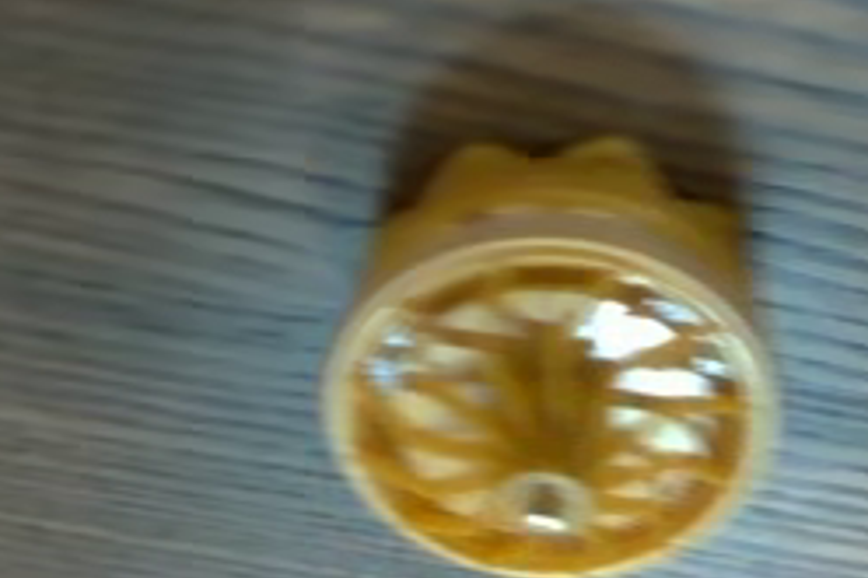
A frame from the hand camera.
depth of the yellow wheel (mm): 124
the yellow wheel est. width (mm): 47
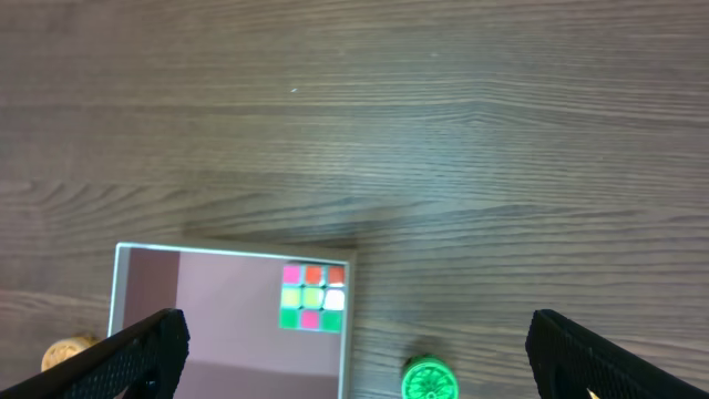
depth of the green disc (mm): 325
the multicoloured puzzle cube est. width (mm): 54
